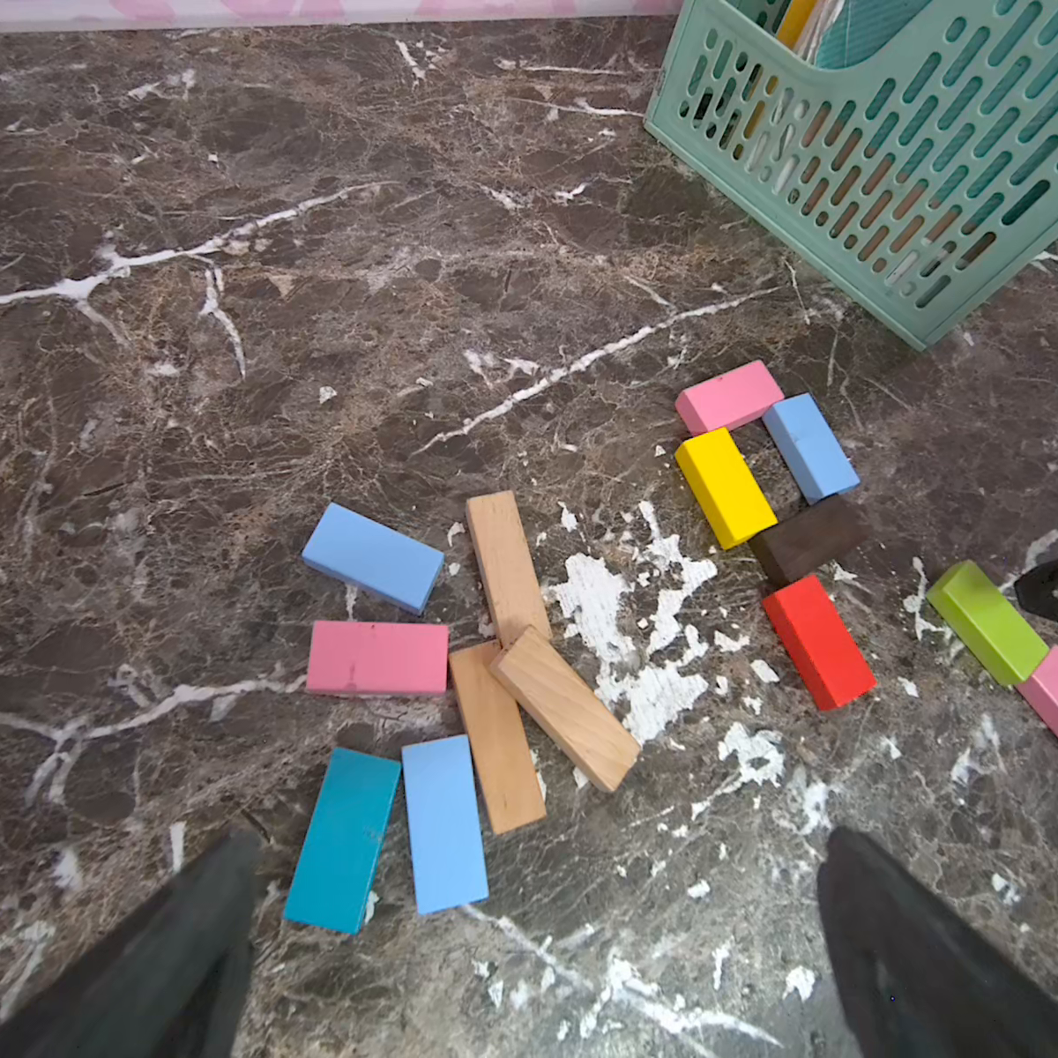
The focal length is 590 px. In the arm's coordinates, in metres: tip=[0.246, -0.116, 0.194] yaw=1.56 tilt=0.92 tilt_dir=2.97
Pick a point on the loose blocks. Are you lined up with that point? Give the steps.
Loose blocks: at (565, 704)
Going straight down, the gripper lands at: (455, 835)
Offset right in the picture ≈ 0.045 m
Offset up in the picture ≈ 0.049 m
Picture right, in the arm's axes = (cos(yaw), sin(yaw)) = (cos(1.56), sin(1.56)) = (0.011, 1.000)
Picture up, in the arm's axes = (-sin(yaw), cos(yaw)) = (-1.000, 0.011)
Move = offset right · picture right + offset up · picture up = 0.045 · (0.011, 1.000) + 0.049 · (-1.000, 0.011) = (-0.049, 0.046) m
Target = tip + move = (0.246, -0.116) + (-0.049, 0.046) = (0.197, -0.070) m
Length of the move = √((-0.049)² + 0.046²) = 0.067 m
Lined up (within 0.02 m)? 0.067 ≥ 0.02, so no
